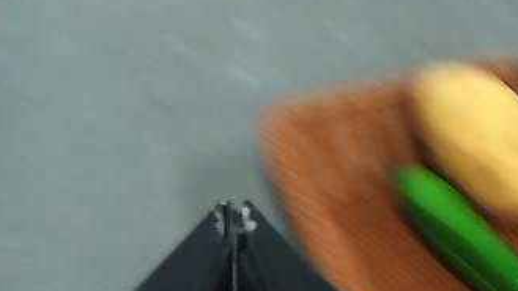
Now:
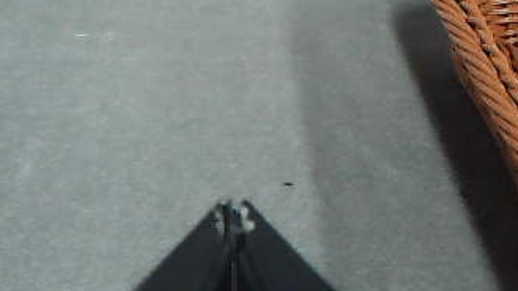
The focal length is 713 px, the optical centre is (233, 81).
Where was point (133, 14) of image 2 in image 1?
[43, 208]
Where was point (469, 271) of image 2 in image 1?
out of view
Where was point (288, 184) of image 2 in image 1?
out of view
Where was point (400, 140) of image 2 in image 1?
out of view
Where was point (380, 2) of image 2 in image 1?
[248, 150]
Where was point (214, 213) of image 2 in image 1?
on the gripper
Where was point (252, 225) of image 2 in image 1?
on the gripper
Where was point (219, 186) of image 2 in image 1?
out of view
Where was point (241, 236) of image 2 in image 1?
on the gripper
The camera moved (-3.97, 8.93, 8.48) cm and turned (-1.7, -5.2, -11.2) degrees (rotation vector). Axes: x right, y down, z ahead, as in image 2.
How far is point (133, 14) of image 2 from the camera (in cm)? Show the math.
Match in image 1: (43, 208)
Lens distortion: small
With the camera's turn undone = (43, 208) rotated by (1.7, 5.2, 11.2) degrees = (93, 152)
Parallax in y = 152 − 14 = 138 px
Pixels from centre = 152 − 81 = 71 px
Depth = (focal length × move down − pixels from centre × move ahead) / parallax = (713 × 8.93 − 71 × 8.48) / 138 = (6367.09 − 602.08) / 138 = 5765.01 / 138 = 41.8 cm
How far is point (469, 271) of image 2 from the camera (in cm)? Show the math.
Match in image 1: out of view, so can't triangulate
Estimated depth ≈ 26.4 cm
